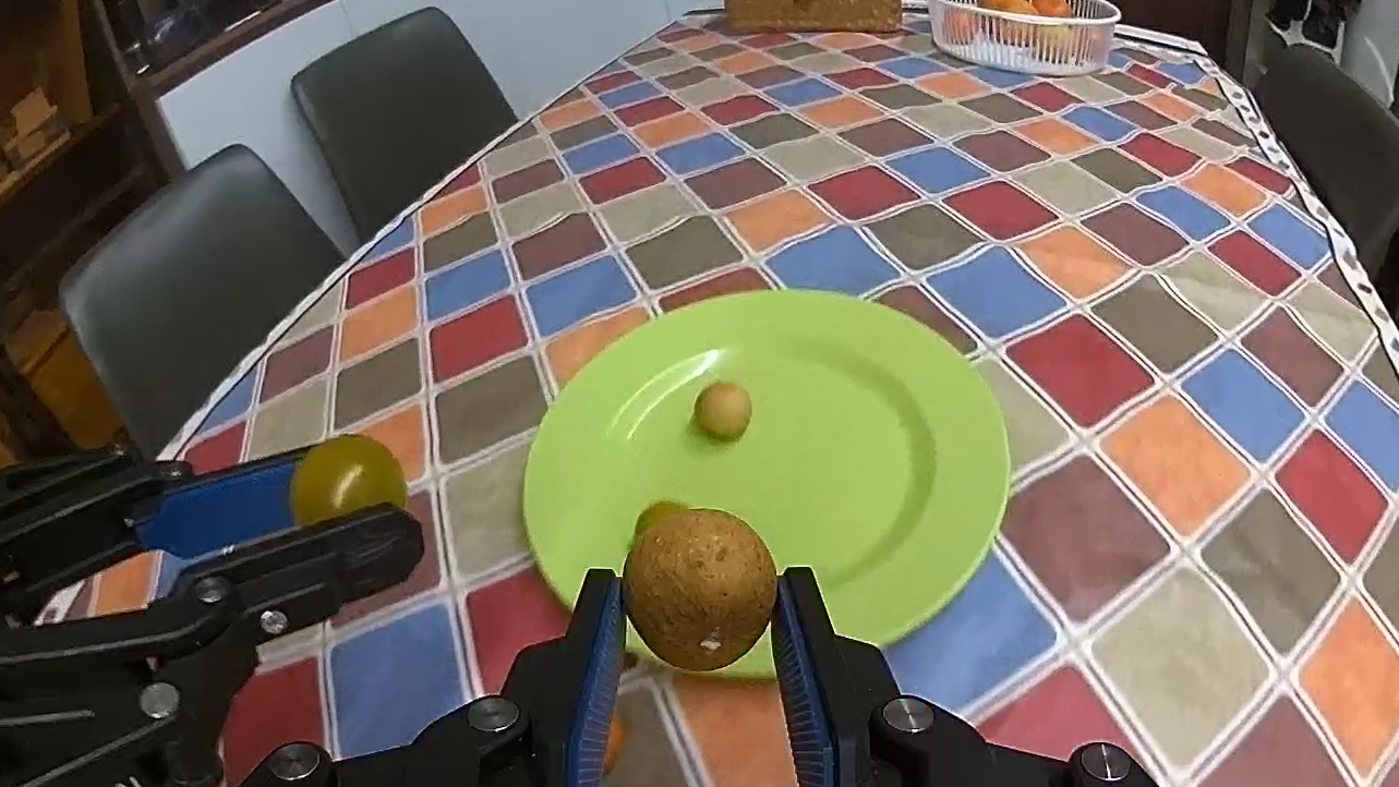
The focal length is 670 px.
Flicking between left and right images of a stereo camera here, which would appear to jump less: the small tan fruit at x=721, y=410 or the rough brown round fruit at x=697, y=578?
the small tan fruit

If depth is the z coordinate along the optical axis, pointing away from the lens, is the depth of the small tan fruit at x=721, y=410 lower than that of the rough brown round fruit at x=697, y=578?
no

